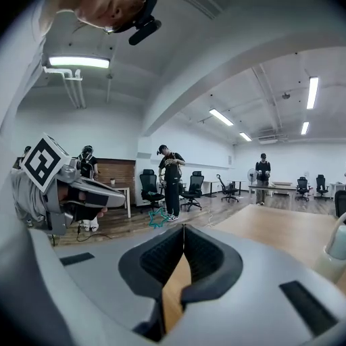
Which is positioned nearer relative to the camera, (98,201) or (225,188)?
(98,201)

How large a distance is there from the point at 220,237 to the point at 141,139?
9.646 feet

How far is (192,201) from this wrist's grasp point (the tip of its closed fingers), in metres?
2.937

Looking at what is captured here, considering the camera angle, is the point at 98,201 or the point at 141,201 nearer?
the point at 98,201

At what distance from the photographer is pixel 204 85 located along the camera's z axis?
0.982m

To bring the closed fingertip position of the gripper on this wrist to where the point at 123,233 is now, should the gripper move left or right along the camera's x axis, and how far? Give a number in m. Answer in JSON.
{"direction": "left", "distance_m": 0.891}

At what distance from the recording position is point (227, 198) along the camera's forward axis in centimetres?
373.1

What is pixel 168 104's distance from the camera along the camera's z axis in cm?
150.4

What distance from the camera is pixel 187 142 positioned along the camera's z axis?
3.695 meters

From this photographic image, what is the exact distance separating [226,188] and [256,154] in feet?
9.679

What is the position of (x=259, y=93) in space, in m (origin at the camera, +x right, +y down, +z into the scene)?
(2.326, -2.272, 1.815)

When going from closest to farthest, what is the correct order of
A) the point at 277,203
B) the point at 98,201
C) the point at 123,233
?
1. the point at 98,201
2. the point at 123,233
3. the point at 277,203

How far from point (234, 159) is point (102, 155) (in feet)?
20.429

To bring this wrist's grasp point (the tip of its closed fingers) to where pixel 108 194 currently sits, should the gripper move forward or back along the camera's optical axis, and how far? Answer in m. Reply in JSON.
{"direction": "forward", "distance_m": 0.080}

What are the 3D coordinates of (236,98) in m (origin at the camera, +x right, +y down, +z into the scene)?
(1.834, -2.265, 2.316)

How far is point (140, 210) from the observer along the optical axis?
2.671m

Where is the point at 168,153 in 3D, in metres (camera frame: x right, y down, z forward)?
(-0.099, -0.416, 2.189)

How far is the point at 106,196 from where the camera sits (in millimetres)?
183

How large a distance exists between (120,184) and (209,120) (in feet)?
12.604

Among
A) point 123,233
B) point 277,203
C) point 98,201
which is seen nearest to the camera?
point 98,201

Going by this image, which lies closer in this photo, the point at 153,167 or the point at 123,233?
the point at 123,233

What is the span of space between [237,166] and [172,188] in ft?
15.973

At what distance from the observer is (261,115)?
2.768 metres

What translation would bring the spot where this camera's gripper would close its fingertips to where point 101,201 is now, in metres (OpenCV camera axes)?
(-0.145, -0.001, 0.070)

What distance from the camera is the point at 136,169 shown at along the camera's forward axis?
9.288 ft

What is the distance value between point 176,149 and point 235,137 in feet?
12.903

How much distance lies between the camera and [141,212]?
2497 mm
